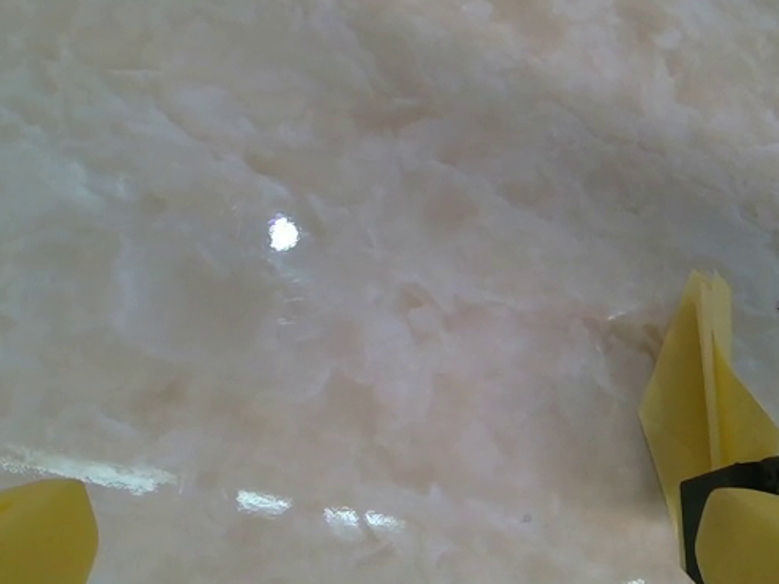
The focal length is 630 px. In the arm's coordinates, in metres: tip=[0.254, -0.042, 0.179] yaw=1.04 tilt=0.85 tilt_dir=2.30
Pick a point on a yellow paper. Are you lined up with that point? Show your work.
Yellow paper: at (686, 434)
Spot straight below the gripper: (250, 511)
Gap right in the image ~ 0.186 m
Gap up in the image ~ 0.034 m
Image right, in the arm's axes = (cos(yaw), sin(yaw)) = (cos(1.04), sin(1.04)) = (0.506, 0.862)
Image up, in the arm's axes = (-sin(yaw), cos(yaw)) = (-0.862, 0.506)
Move = gap right * image right + gap up * image up = 0.186 * (0.506, 0.862) + 0.034 * (-0.862, 0.506) = (0.065, 0.178) m
Target = tip + move = (0.254, -0.042) + (0.065, 0.178) = (0.319, 0.136) m
Distance to move = sqrt(0.065**2 + 0.178**2) = 0.189 m
Lined up (within 0.02 m)? 0.189 >= 0.02, so no
